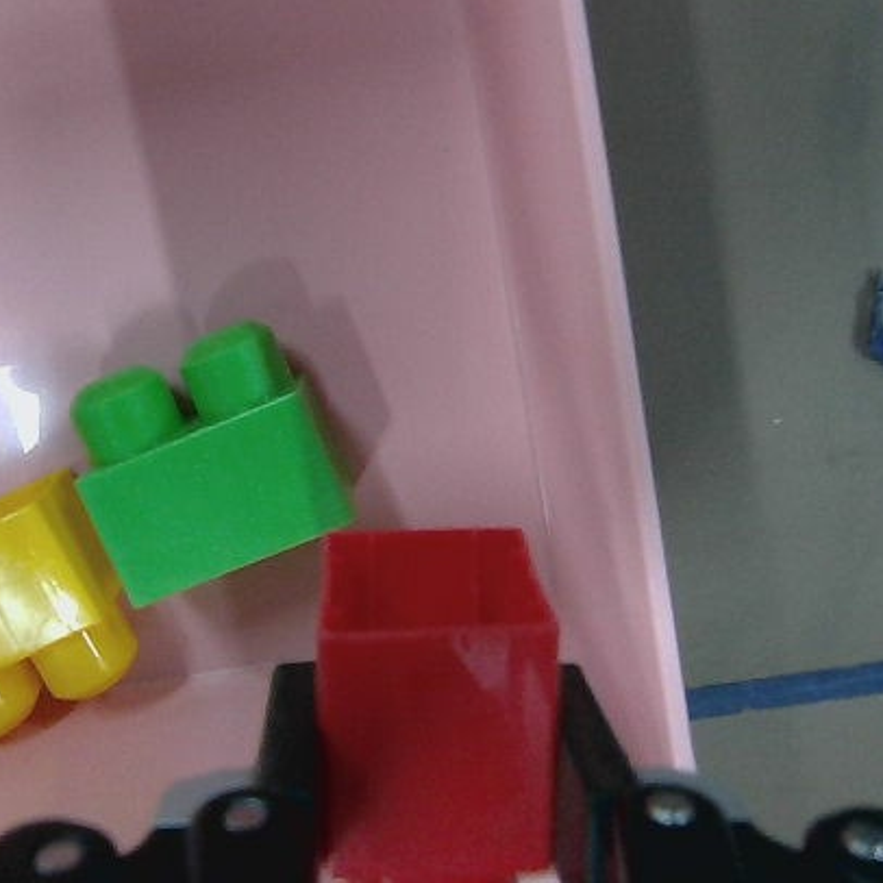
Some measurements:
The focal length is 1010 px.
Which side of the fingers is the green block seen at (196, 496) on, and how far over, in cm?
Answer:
left by 5.2 cm
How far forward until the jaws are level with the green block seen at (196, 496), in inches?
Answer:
4.0 in
